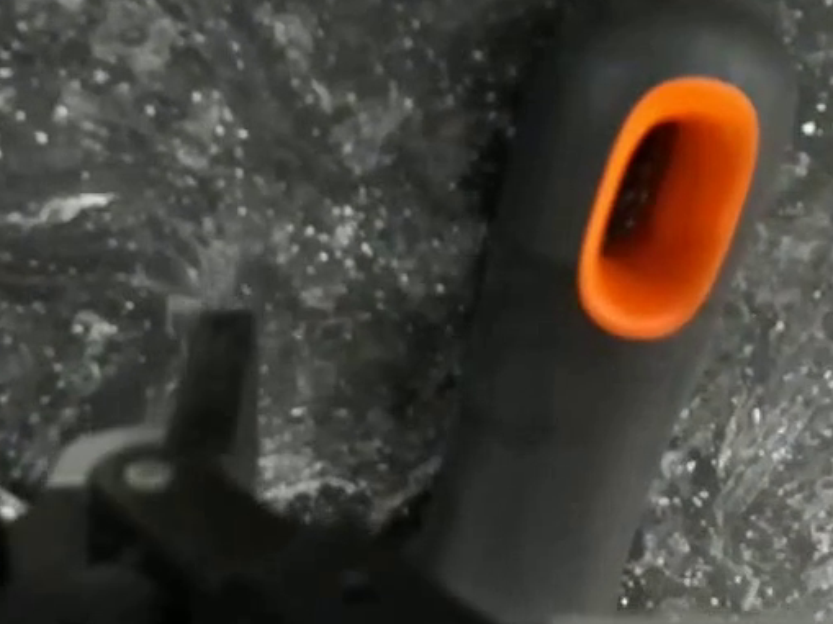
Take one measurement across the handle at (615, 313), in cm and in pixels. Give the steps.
Physical size ≈ 3.2 cm
Edge pixels: (483, 263), (705, 347)
Apparent size = √((705 − 483)² + (347 − 263)²) = 237 px
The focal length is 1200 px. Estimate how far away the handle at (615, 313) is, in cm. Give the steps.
Distance = focal length × physical size / apparent size = 1200 × 3.2 / 237 = 16.2 cm
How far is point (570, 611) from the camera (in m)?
0.177
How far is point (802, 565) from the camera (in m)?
0.224
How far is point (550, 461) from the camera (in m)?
0.165
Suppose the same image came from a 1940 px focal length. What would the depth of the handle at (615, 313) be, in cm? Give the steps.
Distance = focal length × physical size / apparent size = 1940 × 3.2 / 237 = 26.2 cm
